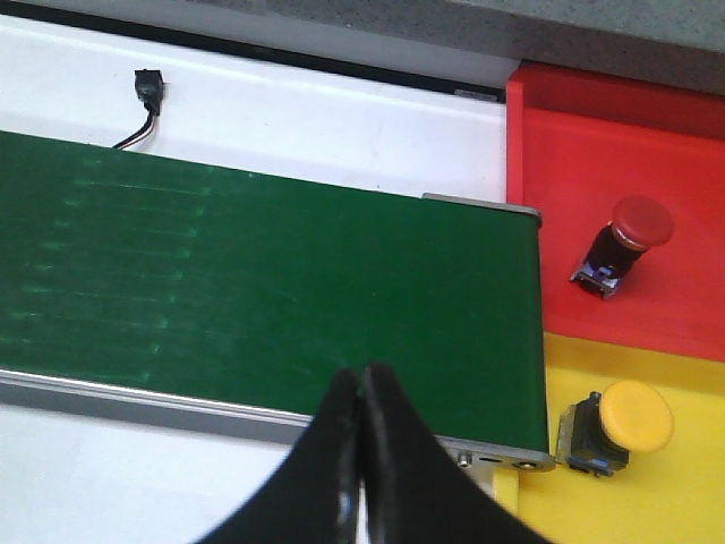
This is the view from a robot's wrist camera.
Query: Estimate the distance between the camera and the red tray seen at 589,149. I need it in m. Answer in JSON.
Result: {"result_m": 0.489}
Query: Quick check: width of the yellow button seen at 624,422 in m? Answer in JSON.
Result: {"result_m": 0.037}
Query: checking depth order, the yellow button seen at 624,422 or the yellow tray seen at 680,499 nearer the camera? Answer in JSON.
Result: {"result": "yellow button"}
